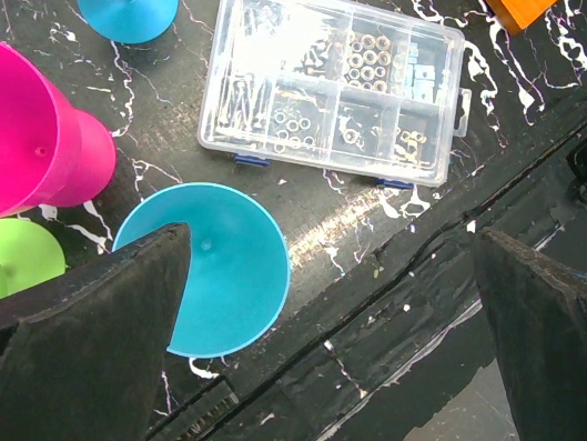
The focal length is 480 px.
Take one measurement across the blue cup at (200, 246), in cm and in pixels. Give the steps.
True size ≈ 8.5 cm
Edge pixels: (168, 187), (252, 341)
Apparent size = √((252 - 168)² + (341 - 187)²) = 175 px
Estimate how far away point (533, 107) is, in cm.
47.1
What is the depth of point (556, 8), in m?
0.481
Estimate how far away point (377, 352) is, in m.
0.424
